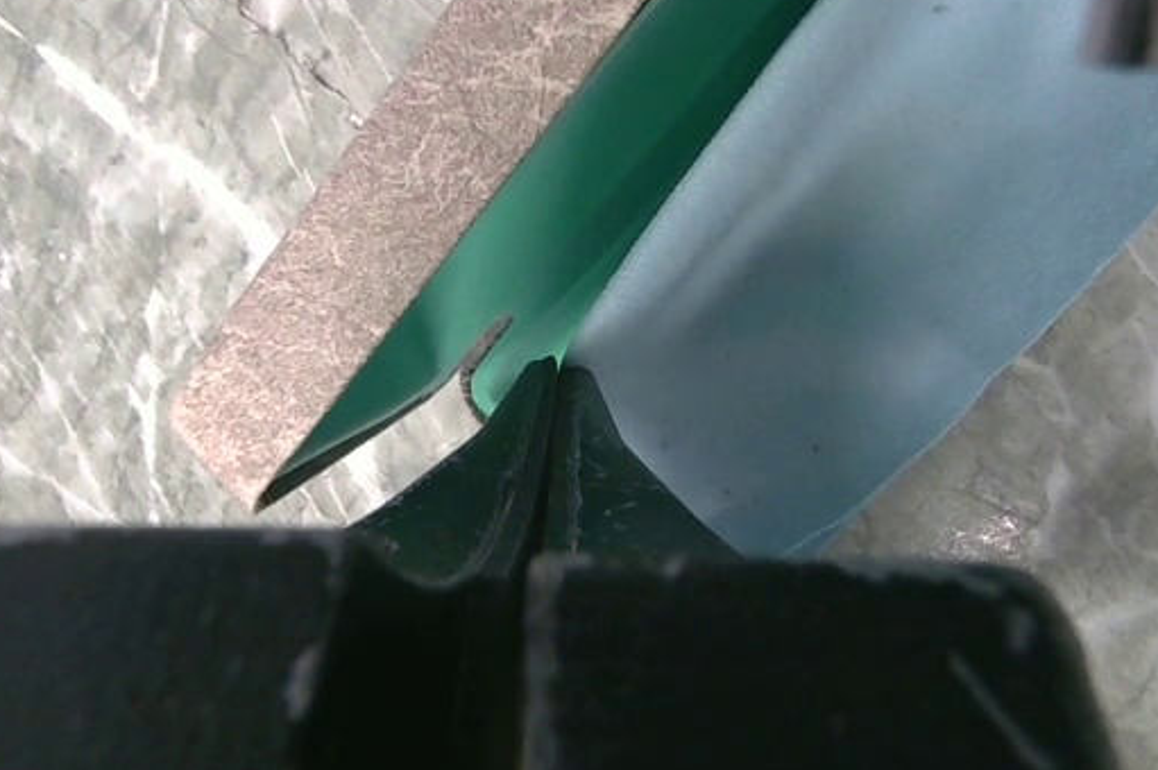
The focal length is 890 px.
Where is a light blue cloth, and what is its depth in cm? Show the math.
Location: (927, 177)
Edges: (779, 50), (1059, 311)
Size in the image = sqrt((1059 - 779)^2 + (311 - 50)^2) = 383 px
Real size ≈ 6.4 cm
Depth = focal length * real size / size in the image = 890 * 6.4 / 383 = 14.9 cm
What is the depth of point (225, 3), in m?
0.20
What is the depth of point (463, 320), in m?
0.12
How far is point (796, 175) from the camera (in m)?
0.15
